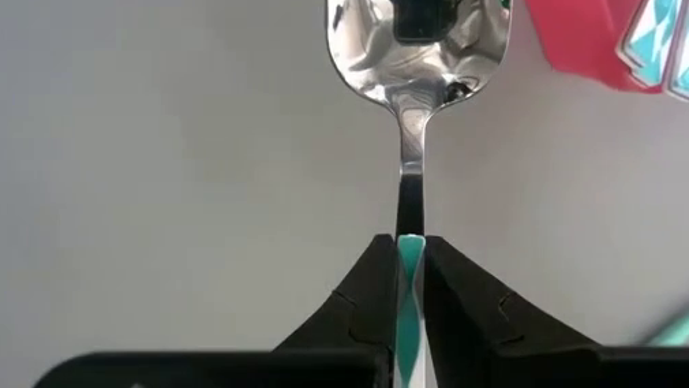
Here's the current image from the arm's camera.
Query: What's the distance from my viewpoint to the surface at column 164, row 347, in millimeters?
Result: 267
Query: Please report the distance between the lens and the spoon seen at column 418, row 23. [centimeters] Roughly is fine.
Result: 10
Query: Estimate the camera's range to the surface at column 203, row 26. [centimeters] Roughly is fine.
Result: 23
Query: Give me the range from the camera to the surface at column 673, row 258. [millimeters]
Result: 309
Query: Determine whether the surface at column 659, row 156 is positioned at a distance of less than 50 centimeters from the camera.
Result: Yes.
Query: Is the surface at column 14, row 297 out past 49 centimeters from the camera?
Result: No.
